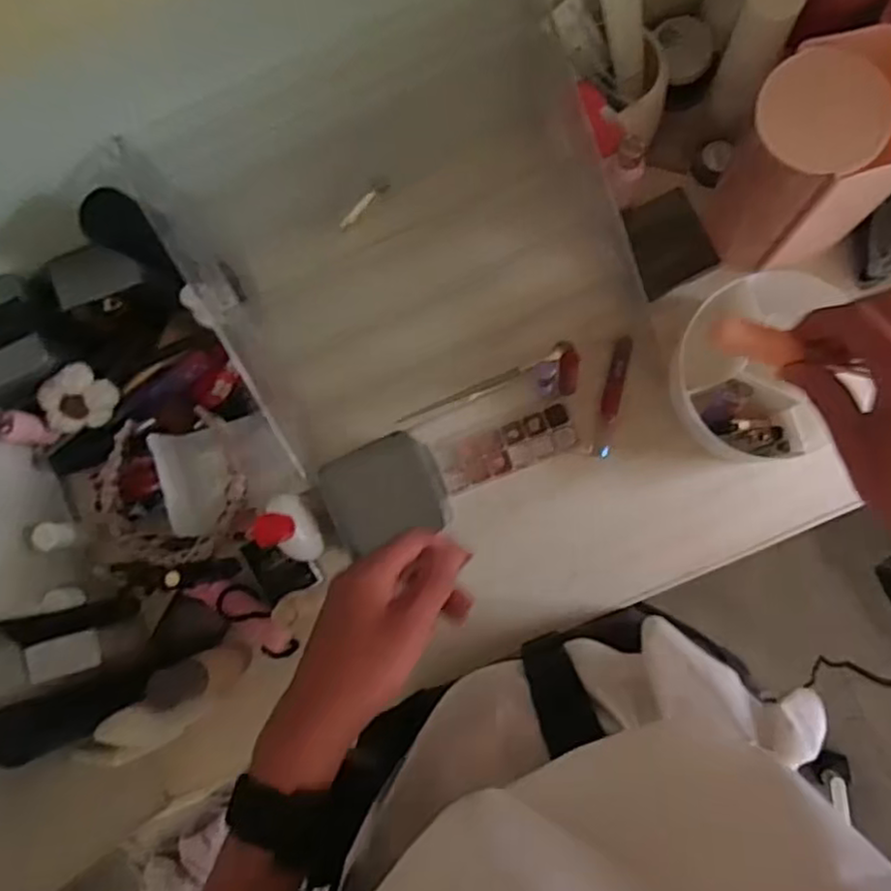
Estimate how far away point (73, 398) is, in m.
0.60
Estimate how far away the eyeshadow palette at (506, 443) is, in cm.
62.5
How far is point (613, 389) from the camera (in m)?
0.61
